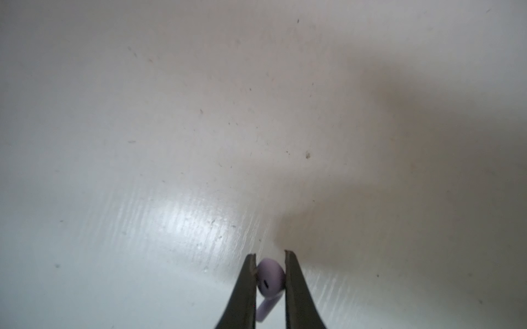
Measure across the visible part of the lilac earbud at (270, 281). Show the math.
Real span ≈ 2.8 cm
Opposite edges: (270, 311), (271, 259)
Span in the image = √((271 − 270)² + (311 − 259)²) = 52 px
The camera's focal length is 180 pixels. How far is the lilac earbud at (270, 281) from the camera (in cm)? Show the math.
Depth = focal length × real span / span in the image = 180 × 2.8 / 52 = 9.7 cm
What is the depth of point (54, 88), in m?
0.122
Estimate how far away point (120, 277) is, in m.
0.122
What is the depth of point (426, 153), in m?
0.122
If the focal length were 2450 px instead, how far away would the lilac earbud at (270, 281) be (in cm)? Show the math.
Depth = focal length × real span / span in the image = 2450 × 2.8 / 52 = 131.9 cm
